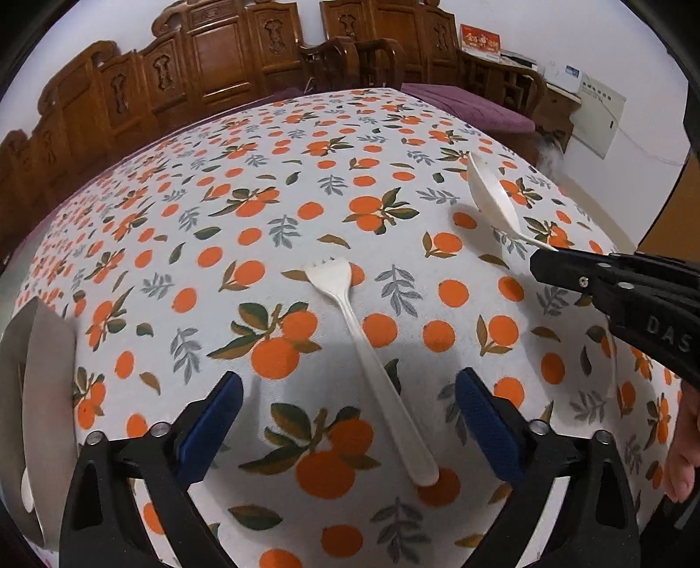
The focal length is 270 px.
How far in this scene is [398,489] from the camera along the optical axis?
0.327 feet

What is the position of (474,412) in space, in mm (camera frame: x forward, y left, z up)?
(91, -49, -45)

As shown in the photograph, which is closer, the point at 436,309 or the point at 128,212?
the point at 436,309

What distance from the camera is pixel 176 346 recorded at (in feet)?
0.468

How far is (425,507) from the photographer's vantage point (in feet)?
0.306

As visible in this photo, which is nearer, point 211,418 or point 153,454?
point 153,454

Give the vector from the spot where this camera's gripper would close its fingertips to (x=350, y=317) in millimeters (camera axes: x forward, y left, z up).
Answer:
(17, -1, 24)

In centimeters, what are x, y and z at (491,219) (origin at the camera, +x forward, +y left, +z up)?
(15.0, -9.1, 5.0)

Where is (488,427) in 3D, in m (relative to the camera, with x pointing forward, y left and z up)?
(0.078, -0.049, -0.046)

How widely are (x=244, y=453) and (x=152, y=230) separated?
0.230 meters

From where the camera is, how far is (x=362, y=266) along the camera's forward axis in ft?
0.567

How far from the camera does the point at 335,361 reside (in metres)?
0.137

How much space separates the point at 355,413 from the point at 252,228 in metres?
0.157

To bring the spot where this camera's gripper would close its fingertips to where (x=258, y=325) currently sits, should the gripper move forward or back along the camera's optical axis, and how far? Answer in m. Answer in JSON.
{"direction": "forward", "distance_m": 0.020}

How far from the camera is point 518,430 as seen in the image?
65mm

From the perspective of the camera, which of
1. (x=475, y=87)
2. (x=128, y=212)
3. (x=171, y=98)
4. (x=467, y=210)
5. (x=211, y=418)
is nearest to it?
(x=211, y=418)

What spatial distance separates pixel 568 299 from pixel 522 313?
54 millimetres

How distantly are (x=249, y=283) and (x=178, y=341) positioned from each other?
62mm

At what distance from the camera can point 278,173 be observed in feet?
0.808

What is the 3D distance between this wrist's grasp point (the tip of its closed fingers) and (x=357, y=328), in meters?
0.024

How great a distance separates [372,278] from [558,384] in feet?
0.451

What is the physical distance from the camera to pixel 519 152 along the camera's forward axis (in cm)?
77.3

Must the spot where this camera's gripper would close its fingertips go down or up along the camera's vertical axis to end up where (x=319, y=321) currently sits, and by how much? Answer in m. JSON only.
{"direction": "up", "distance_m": 0.021}

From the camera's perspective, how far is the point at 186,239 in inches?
7.76

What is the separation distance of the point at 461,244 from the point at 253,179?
0.206 meters

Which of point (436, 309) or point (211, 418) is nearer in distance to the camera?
point (211, 418)

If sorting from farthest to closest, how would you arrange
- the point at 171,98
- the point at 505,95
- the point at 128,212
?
1. the point at 505,95
2. the point at 171,98
3. the point at 128,212
